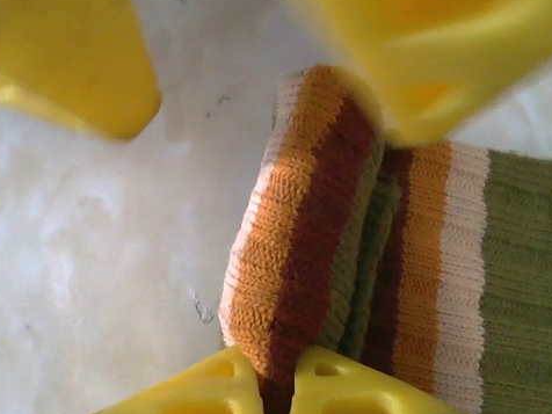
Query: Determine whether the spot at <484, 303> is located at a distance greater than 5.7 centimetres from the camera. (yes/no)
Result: Yes
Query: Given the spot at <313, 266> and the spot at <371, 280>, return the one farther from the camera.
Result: The spot at <371, 280>
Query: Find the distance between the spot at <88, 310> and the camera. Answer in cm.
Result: Approximately 11.6 centimetres
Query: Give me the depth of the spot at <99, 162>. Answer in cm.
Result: Approximately 12.4 centimetres
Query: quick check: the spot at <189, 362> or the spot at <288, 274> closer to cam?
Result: The spot at <288, 274>
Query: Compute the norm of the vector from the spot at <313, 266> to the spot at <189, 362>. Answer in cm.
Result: Approximately 4.5 centimetres
